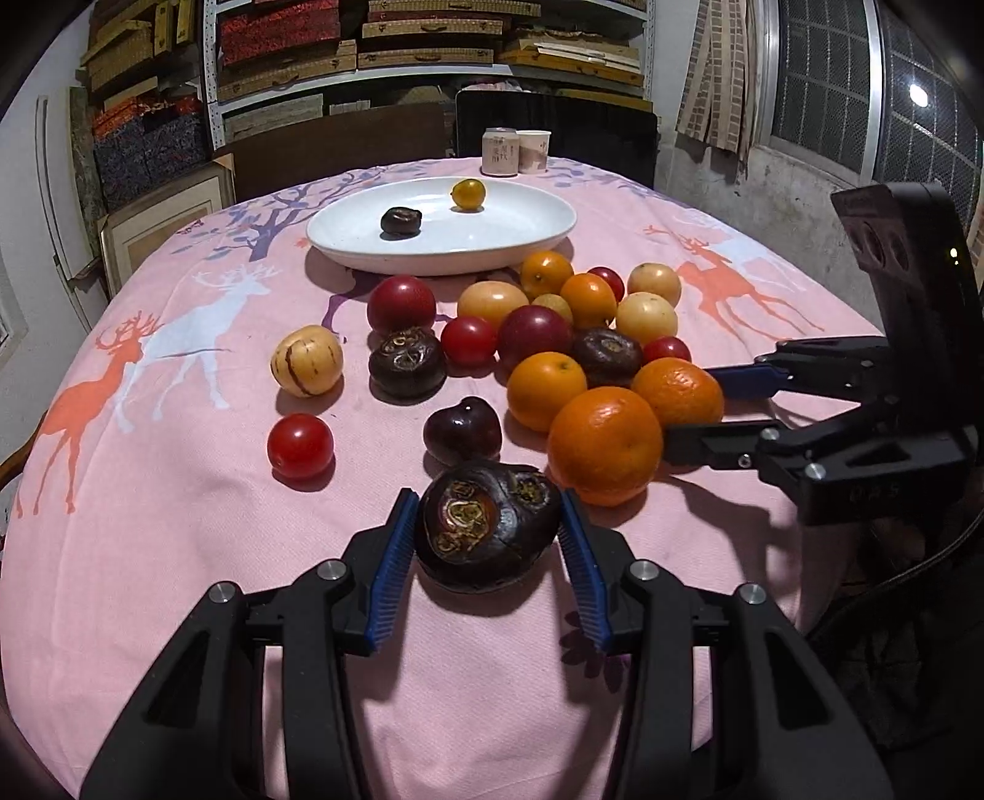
In 'the dark wrinkled fruit seen at (489,536) is ___ the camera than the small yellow fruit seen at (469,194)', which phrase, closer to or farther from, would make the sentence right? Answer: closer to
If the camera fired its flash, would the dark wrinkled fruit seen at (489,536) catch more of that light than the small yellow fruit seen at (469,194)? Answer: yes
